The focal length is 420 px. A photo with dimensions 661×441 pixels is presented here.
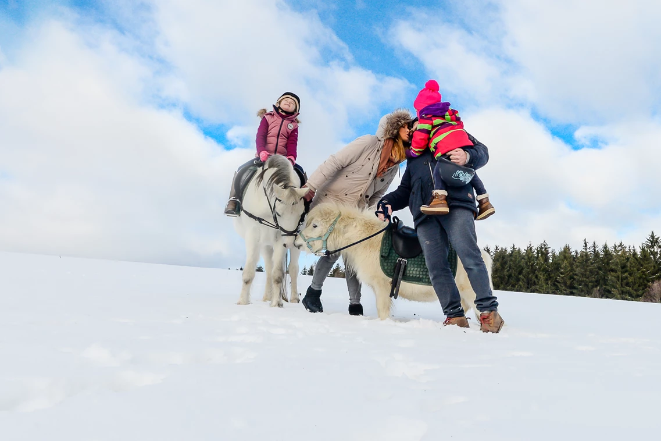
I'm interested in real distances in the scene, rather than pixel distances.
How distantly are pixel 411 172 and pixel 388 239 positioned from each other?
0.83 m

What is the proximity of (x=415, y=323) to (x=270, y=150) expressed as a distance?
3.32 meters

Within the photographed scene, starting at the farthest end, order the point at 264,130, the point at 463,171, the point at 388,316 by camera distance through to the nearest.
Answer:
the point at 264,130, the point at 388,316, the point at 463,171

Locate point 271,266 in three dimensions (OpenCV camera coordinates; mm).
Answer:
(-904, 696, 6363)

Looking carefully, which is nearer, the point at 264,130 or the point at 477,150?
the point at 477,150

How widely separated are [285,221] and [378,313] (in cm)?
167

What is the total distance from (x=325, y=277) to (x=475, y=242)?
214 centimetres

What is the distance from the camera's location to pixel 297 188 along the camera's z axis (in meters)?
5.35

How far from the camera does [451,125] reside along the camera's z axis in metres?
4.14

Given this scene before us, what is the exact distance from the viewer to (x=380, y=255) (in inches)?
187

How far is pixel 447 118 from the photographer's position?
13.8 feet

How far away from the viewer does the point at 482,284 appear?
4.01 meters

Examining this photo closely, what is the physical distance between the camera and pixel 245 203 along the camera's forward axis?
5.77 m

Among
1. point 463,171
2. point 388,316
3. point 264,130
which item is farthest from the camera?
point 264,130

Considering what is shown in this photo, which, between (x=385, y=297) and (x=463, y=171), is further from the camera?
(x=385, y=297)

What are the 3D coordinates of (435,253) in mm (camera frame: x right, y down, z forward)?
(1079, 337, 4281)

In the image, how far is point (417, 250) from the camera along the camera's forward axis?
4.68 m

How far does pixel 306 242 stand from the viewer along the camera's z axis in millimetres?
5156

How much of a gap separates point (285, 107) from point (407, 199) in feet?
8.58

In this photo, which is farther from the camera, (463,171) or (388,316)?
(388,316)

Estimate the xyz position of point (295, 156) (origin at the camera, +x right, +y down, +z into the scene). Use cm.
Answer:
(-53, -96, 624)

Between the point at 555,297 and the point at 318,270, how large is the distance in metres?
9.72

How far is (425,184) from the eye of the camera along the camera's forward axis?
430 cm
